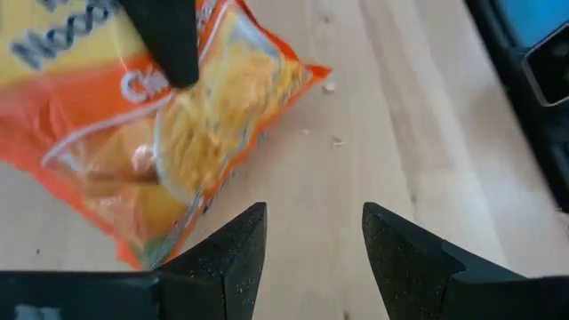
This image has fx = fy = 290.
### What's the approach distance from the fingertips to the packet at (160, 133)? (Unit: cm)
1.2

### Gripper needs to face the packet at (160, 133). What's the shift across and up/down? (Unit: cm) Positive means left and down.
5.9, -2.8

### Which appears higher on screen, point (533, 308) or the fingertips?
the fingertips

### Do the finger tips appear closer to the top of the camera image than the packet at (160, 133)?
no

